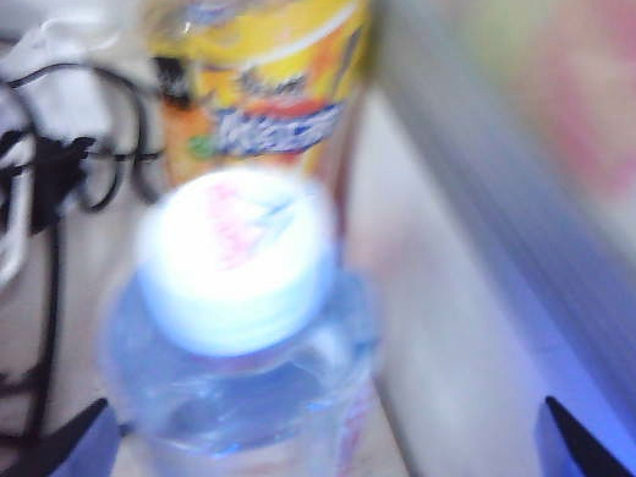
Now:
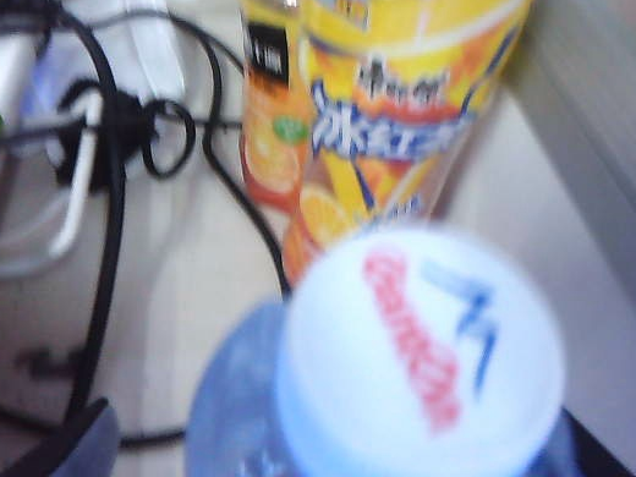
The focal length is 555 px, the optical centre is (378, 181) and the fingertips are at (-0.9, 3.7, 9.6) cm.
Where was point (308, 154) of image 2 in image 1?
[213, 163]
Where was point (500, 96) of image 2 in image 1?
[369, 88]
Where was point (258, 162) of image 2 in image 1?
[177, 180]
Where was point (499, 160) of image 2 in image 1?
[378, 147]
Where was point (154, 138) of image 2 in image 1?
[88, 176]
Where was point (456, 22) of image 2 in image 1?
[307, 29]
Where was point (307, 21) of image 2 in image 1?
[196, 47]
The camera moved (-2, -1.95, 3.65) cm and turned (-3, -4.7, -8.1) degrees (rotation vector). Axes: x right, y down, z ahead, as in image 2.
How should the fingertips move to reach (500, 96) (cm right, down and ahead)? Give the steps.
Same point in image 1: (369, 88)
Lens distortion: small
With the camera's turn undone = (369, 88) rotated by (3, 4.7, 8.1) degrees = (430, 60)
Disparity in x = 430 - 500 = -70 px
Pixels from centre = 430 - 378 = 52 px
Depth = (focal length × move right - pixels from centre × move ahead) / disparity = (555 × (-2) - 52 × 3.65) / (-70) = (-1110 - 189.8) / (-70) = -1299.8 / (-70) = 18.6 cm
Right of the camera = (x - centre x) × depth / focal length = (500 - 378) × 18.6 / 555 = 4.1 cm
Down from the camera = (y - centre y) × depth / focal length = (96 - 181) × 18.6 / 555 = -2.8 cm
Offset = (right, down, depth) - fingertips = (4.1, -2.8, 18.6) - (-0.9, 3.7, 9.6) = (5.0, -6.5, 9.0) cm
If I closed now, would that point be between the fingertips? no
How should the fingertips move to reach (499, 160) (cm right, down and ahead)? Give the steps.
Same point in image 1: (378, 147)
Lens distortion: small
With the camera's turn undone = (378, 147) rotated by (3, 4.7, 8.1) degrees = (430, 121)
Disparity in x = 430 - 499 = -69 px
Pixels from centre = 430 - 378 = 52 px
Depth = (focal length × move right - pixels from centre × move ahead) / disparity = (555 × (-2) - 52 × 3.65) / (-69) = (-1110 - 189.8) / (-69) = -1299.8 / (-69) = 18.8 cm
Right of the camera = (x - centre x) × depth / focal length = (499 - 378) × 18.8 / 555 = 4.1 cm
Down from the camera = (y - centre y) × depth / focal length = (160 - 181) × 18.8 / 555 = -0.7 cm
Offset = (right, down, depth) - fingertips = (4.1, -0.7, 18.8) - (-0.9, 3.7, 9.6) = (5.0, -4.4, 9.2) cm
If I closed now, would that point be between the fingertips? no
